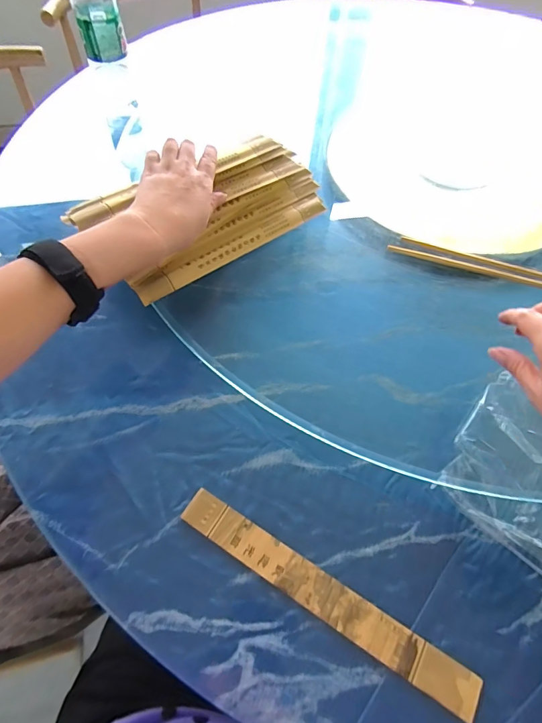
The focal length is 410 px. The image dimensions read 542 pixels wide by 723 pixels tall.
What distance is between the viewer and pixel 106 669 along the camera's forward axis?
48.7 cm

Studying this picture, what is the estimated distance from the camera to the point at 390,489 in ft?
1.263

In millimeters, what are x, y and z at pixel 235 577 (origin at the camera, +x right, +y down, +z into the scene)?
(-30, 181, 342)

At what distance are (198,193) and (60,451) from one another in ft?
0.920

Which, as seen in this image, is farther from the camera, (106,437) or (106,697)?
(106,697)

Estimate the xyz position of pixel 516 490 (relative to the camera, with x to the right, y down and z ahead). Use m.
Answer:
(0.226, 0.119, 0.377)

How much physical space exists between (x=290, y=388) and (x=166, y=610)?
225mm

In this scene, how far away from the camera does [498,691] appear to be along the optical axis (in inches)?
12.12

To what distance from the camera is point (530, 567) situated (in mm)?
353

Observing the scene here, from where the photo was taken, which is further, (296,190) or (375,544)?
(296,190)

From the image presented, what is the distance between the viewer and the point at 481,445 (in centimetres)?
39.1

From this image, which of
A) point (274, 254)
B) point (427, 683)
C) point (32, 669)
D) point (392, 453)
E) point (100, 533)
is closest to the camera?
point (427, 683)

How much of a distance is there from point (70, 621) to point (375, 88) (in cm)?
177.8

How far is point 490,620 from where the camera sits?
0.334 meters

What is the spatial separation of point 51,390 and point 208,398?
6.22 inches

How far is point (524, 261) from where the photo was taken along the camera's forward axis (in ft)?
1.632

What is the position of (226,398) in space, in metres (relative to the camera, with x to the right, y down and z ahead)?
(-0.047, 0.038, 0.429)

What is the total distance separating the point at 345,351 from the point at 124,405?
0.241 meters

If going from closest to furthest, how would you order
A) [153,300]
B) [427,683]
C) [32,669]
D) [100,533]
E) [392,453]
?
[427,683] < [100,533] < [392,453] < [153,300] < [32,669]

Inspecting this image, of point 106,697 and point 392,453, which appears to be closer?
point 392,453

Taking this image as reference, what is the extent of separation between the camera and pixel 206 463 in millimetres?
388

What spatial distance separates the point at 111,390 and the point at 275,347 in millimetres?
178

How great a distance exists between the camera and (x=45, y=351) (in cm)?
42.8
